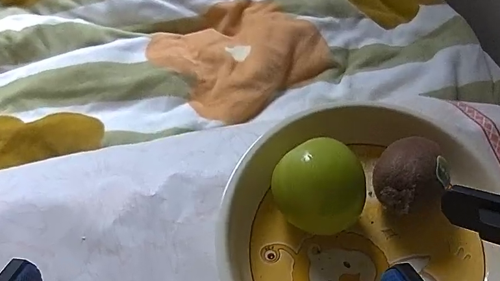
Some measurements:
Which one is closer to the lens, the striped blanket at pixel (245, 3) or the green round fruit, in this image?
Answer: The green round fruit.
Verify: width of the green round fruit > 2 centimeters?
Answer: Yes.
